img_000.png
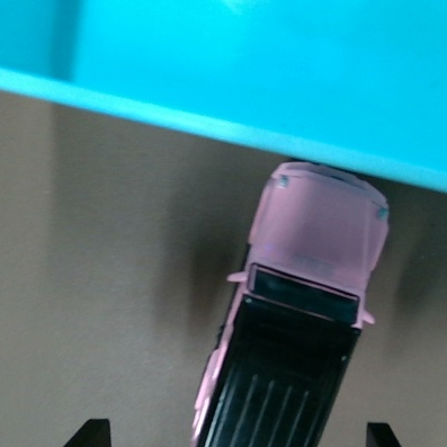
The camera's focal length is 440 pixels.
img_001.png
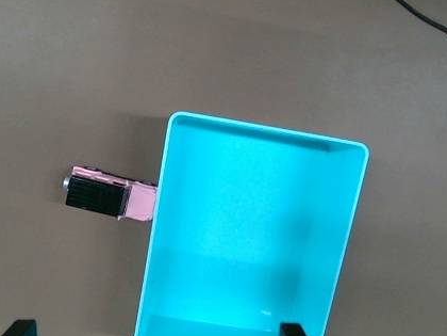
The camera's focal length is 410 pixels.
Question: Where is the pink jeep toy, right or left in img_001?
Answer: left

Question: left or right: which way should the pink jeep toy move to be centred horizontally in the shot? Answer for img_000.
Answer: left

